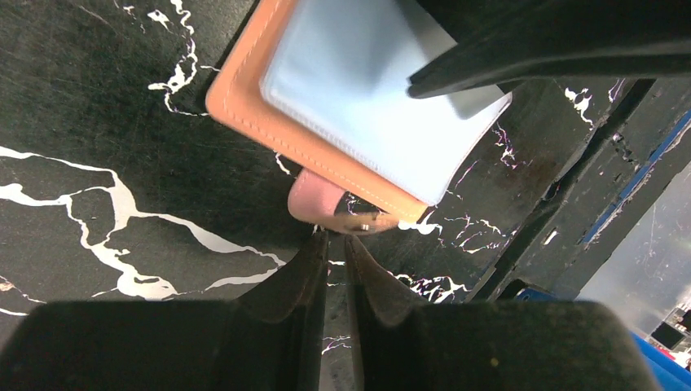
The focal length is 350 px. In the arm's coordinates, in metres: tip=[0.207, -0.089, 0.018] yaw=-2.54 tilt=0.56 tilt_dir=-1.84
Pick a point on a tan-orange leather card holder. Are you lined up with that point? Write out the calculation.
Tan-orange leather card holder: at (238, 107)
Going straight down, the gripper lands at: (330, 236)
Offset right in the picture ≈ -0.032 m
Offset up in the picture ≈ 0.061 m
Picture right, in the arm's axes = (cos(yaw), sin(yaw)) = (cos(-2.54), sin(-2.54)) = (-0.824, -0.566)
Picture up, in the arm's axes = (-sin(yaw), cos(yaw)) = (0.566, -0.824)
Move = offset right × picture right + offset up × picture up = -0.032 × (-0.824, -0.566) + 0.061 × (0.566, -0.824) = (0.061, -0.032) m
New position = tip + move = (0.207, -0.089) + (0.061, -0.032) = (0.268, -0.121) m
Distance to move = √(0.061² + (-0.032)²) = 0.069 m
Lined up (within 0.02 m)? 0.069 ≥ 0.02, so no
